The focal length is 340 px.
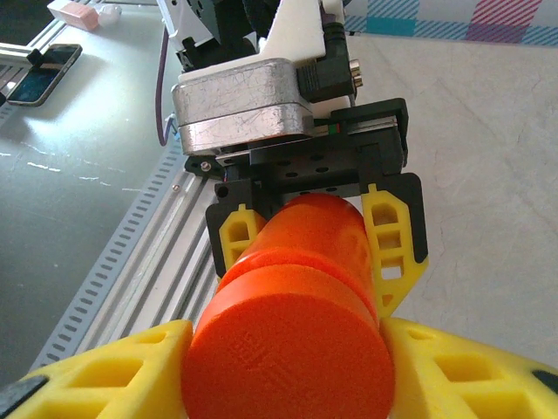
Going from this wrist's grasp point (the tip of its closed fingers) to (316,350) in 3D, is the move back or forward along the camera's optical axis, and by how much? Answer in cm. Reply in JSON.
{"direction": "back", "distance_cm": 2.3}

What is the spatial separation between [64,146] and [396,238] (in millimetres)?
569

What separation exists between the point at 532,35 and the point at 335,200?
2.082 ft

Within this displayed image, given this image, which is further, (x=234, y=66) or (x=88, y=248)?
(x=88, y=248)

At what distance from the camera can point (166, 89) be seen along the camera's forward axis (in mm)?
582

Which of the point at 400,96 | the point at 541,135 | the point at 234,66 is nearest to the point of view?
the point at 234,66

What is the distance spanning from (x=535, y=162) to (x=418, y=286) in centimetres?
22.1

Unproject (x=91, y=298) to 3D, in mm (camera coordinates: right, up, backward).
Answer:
(-220, -105, -406)

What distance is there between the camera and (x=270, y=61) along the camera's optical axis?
0.101 meters

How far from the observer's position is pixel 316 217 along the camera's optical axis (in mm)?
125

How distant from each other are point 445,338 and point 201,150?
0.086 metres

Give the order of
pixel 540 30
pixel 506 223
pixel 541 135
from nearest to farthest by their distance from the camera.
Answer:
pixel 506 223 → pixel 541 135 → pixel 540 30

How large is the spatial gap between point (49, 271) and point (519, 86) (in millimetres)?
680

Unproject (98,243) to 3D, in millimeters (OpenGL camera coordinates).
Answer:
(-231, -42, -446)

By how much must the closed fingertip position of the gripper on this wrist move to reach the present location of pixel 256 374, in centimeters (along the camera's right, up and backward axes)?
(-0.5, 0.1, 2.1)

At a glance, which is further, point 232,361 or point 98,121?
point 98,121

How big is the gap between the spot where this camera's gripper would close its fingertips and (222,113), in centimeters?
6.9

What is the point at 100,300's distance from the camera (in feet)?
1.325

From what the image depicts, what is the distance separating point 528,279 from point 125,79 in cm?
66.4

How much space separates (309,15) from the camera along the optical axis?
0.343ft

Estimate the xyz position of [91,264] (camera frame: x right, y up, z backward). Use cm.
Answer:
(-23.3, -6.8, -43.1)

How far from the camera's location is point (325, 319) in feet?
0.228

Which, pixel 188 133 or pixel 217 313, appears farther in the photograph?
pixel 188 133

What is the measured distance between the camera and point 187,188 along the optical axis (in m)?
0.470

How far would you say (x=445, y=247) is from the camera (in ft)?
1.229

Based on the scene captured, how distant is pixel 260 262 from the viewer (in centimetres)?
9.2

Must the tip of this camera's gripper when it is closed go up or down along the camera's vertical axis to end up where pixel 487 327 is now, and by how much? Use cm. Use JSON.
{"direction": "down", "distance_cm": 7.8}
